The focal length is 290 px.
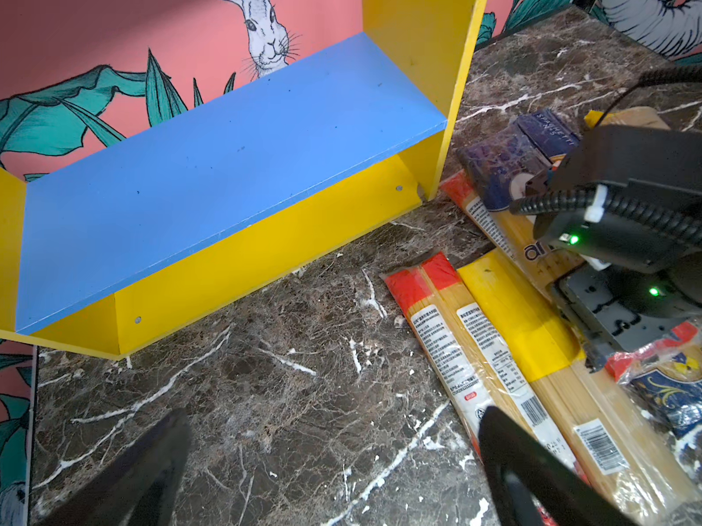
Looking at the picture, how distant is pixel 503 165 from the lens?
376mm

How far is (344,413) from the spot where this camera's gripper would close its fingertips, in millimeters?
283

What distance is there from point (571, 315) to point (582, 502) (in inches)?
10.82

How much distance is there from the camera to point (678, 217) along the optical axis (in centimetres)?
14.7

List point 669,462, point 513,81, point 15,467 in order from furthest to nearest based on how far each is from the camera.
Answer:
point 513,81 → point 15,467 → point 669,462

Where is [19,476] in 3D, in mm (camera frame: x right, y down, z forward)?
(-455, 274, 383)

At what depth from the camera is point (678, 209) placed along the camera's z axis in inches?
5.90

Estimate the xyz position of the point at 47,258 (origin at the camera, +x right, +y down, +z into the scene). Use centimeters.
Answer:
(-33.4, -0.4, 30.3)

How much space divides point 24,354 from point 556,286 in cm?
74.4

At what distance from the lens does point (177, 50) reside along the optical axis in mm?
397

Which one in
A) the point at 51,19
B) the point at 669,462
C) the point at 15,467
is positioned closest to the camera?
the point at 669,462

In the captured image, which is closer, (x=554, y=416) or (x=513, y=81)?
(x=554, y=416)

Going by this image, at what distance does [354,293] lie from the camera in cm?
41.0

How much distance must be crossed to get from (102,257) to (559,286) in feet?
1.478

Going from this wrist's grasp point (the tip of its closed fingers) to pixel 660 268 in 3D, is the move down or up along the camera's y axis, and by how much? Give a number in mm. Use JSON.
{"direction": "up", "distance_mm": 46}

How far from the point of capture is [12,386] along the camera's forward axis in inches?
16.36

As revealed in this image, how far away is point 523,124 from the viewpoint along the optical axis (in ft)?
1.484

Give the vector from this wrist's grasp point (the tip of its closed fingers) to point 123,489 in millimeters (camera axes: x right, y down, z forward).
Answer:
(-44, -1, -31)

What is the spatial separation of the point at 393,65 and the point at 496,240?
245 mm

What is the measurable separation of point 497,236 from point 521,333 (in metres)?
0.113

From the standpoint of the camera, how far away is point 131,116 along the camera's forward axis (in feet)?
1.412

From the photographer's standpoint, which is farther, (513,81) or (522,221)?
(513,81)

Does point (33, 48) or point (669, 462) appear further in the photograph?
point (33, 48)

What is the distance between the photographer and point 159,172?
33.8cm

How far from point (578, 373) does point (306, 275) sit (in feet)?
1.077

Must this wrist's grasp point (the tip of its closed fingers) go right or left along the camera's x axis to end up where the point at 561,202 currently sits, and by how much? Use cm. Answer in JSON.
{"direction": "right", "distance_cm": 12.0}

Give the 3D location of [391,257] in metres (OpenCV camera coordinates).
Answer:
(0.056, -0.007, 0.427)
